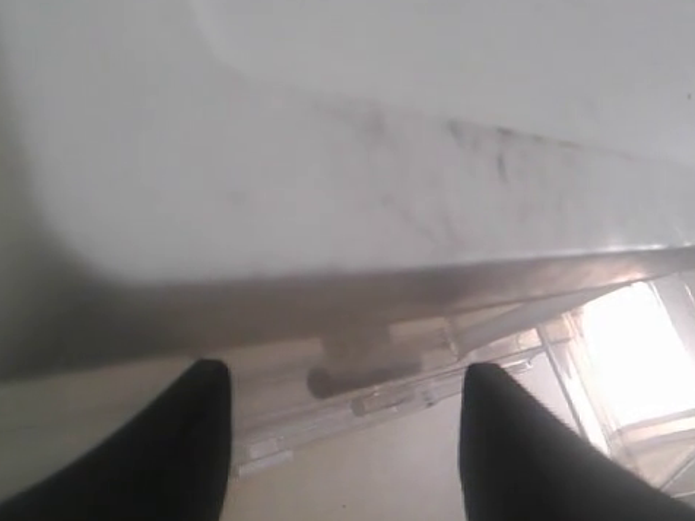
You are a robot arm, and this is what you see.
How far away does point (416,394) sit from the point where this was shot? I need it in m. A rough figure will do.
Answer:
0.44 meters.
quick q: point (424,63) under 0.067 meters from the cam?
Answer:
No.
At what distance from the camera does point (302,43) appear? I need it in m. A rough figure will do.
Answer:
0.07 meters.
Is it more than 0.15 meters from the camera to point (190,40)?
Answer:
No.
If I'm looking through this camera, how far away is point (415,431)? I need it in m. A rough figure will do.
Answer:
0.43 meters.
